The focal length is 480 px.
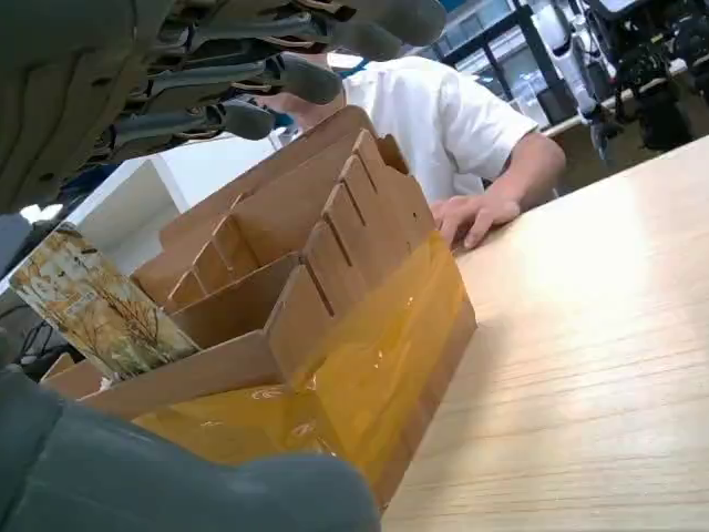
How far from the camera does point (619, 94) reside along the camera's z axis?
178.6cm

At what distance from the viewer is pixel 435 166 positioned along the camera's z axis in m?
0.771

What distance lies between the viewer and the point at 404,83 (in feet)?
2.551

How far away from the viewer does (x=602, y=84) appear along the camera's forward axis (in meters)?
1.807

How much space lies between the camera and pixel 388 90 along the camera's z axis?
2.596 ft

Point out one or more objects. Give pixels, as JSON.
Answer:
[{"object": "cardboard box", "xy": [342, 276]}]

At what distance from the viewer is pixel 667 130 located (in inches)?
70.89
